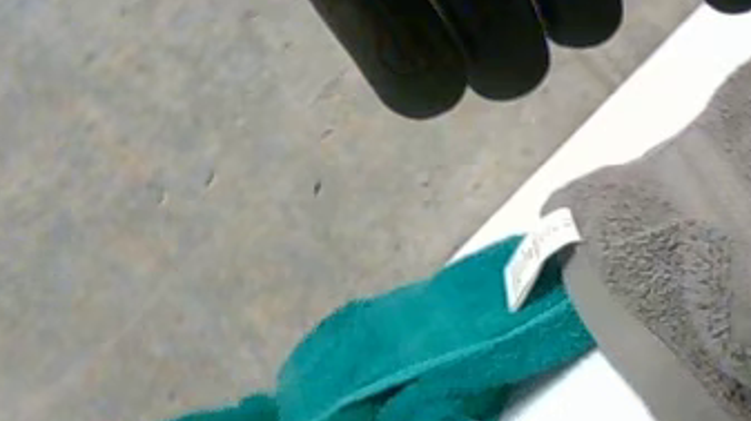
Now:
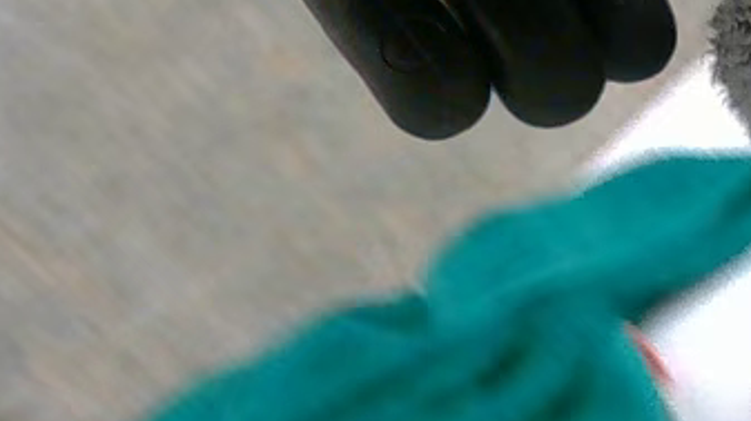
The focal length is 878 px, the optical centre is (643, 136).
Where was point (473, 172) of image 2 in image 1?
[343, 261]
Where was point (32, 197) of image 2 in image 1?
out of view
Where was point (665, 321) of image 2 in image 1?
[515, 419]
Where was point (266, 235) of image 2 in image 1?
[114, 340]
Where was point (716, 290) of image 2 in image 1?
[566, 383]
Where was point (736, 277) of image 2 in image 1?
[587, 368]
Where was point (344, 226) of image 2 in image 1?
[202, 325]
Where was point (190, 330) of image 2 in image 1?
out of view
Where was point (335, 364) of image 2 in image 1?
out of view
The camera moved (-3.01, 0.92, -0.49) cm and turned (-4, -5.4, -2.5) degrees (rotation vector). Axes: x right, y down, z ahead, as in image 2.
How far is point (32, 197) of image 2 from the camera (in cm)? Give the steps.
Match in image 1: out of view, so can't triangulate
Depth by eye ≈ 54.1 cm
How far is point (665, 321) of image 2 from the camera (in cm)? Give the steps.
Match in image 1: (515, 419)
Lens distortion: small
Corrected for the turn = (515, 419) rotated by (4, 5.4, 2.5) degrees = (590, 346)
Parallax in x = 590 - 665 = -75 px
Pixels from centre = 590 - 643 = -53 px
Depth = (focal length · move right - pixels from centre · move ahead) / parallax = (878 · (-3.01) - (-53) · (-0.49)) / (-75) = (-2642.78 - 25.97) / (-75) = -2668.75 / (-75) = 35.6 cm
